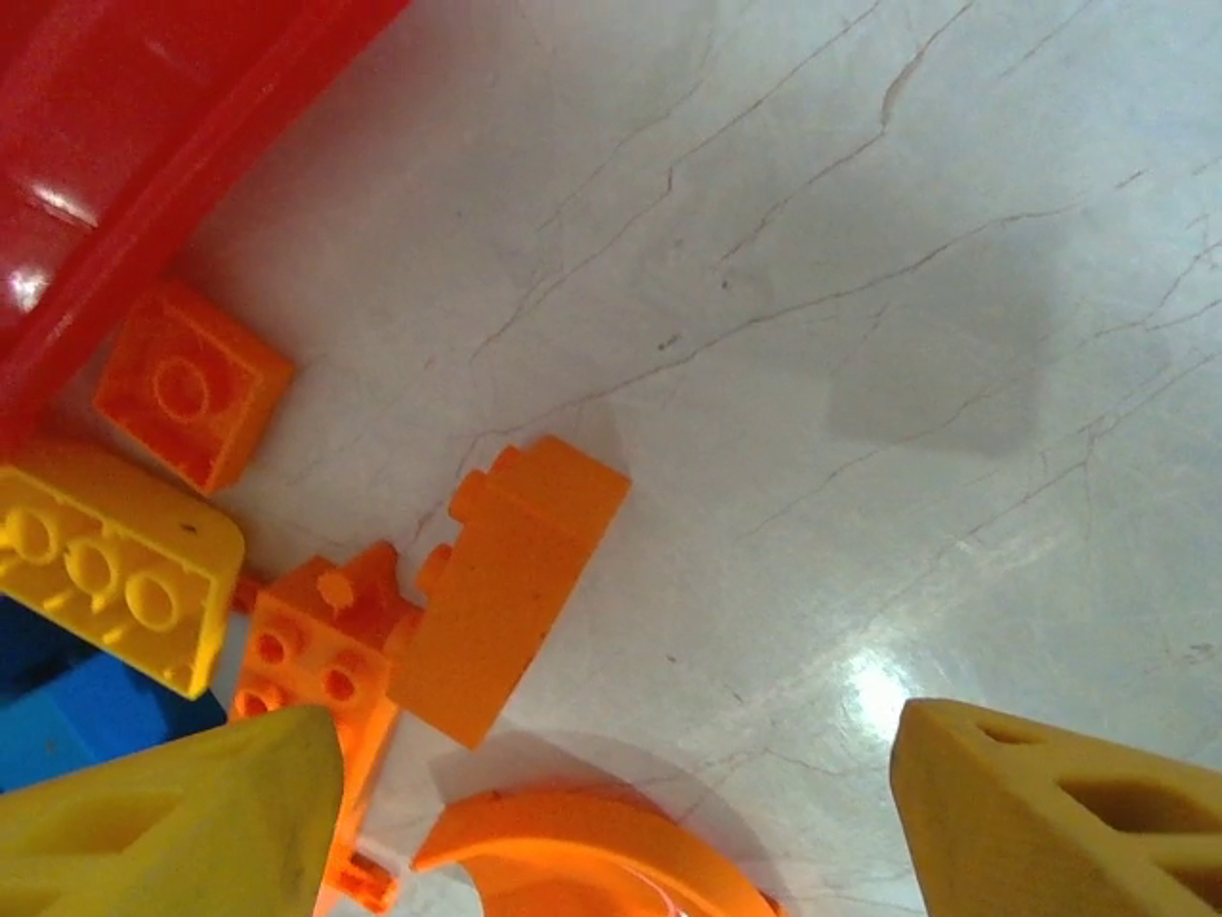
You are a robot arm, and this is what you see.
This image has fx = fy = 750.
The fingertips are two inches off the table.
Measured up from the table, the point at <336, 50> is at one inch.
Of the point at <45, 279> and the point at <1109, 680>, the point at <1109, 680> is lower.
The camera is five inches above the table.
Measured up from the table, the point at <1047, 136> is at zero inches.
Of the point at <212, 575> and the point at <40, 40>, the point at <40, 40> is higher.
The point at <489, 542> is one inch above the table.
